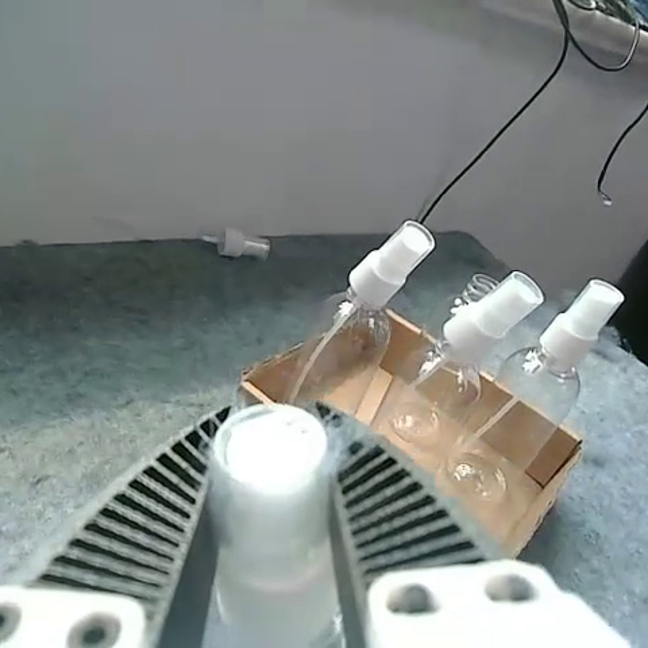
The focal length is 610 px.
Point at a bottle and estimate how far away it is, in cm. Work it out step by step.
Location: (346, 347)
Endpoints: (327, 301), (388, 329)
Span in the image = √((388 - 327)² + (329 - 301)²) = 67 px
Actual span ≈ 3.5 cm
Distance from the camera = focal length × actual span / span in the image = 610 × 3.5 / 67 = 31.9 cm
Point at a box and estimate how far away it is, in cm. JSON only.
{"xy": [510, 523], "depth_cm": 34.9}
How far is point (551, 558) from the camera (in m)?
0.336
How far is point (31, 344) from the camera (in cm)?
35.9
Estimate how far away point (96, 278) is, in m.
0.434
